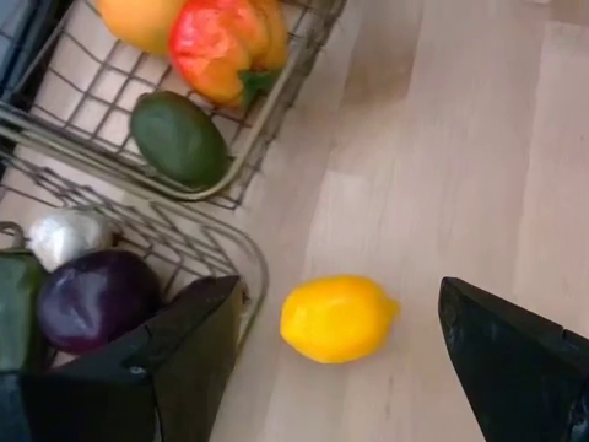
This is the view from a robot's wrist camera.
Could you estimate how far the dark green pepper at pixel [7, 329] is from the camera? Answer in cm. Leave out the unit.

24.1

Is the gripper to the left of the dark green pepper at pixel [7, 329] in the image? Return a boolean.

False

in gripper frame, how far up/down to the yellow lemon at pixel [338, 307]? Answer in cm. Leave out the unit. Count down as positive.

6.5

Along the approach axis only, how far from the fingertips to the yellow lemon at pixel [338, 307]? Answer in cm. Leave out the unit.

9.8

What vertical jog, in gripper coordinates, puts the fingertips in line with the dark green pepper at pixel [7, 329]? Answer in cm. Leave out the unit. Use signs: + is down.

8.7

